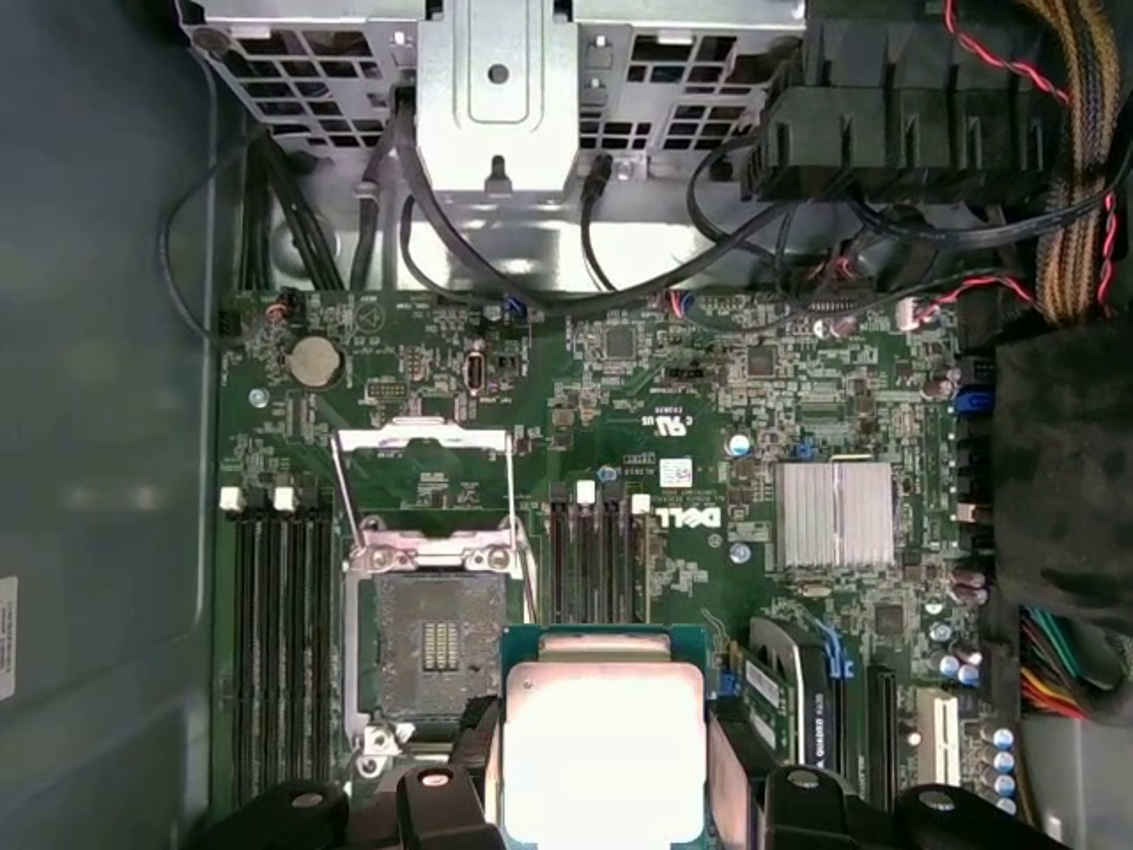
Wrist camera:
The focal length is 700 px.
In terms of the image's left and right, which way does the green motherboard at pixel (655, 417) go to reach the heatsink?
right

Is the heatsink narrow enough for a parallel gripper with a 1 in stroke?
no

